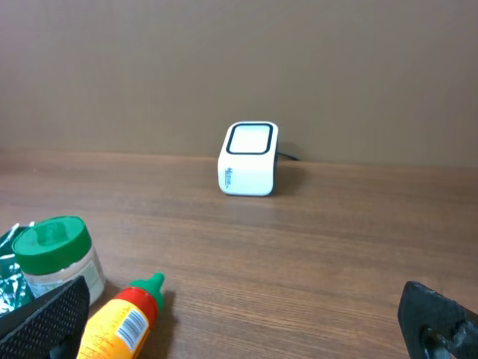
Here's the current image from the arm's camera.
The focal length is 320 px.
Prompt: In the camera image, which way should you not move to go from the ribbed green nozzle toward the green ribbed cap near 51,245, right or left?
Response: Right.

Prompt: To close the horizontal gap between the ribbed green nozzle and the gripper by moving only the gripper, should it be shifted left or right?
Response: Left.

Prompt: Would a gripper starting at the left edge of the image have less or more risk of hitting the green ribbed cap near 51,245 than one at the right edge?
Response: More.

